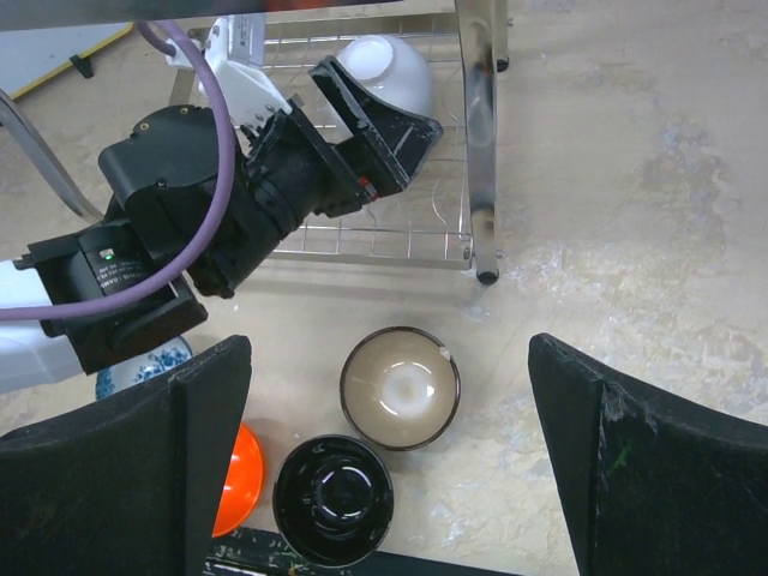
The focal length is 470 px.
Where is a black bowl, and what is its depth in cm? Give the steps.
Pixel: (331, 498)
Opposite edges: (273, 501), (393, 501)
Size in the image = 393 - 273 = 120 px
Real size ≈ 11.0 cm
Distance = focal length · real size / size in the image = 470 · 11.0 / 120 = 43.1 cm
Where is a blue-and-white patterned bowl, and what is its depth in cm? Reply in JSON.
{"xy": [174, 353], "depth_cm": 53.1}
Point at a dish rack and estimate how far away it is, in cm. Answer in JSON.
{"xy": [438, 225], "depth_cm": 52.6}
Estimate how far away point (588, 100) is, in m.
0.529
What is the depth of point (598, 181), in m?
0.503
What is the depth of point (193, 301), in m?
0.293
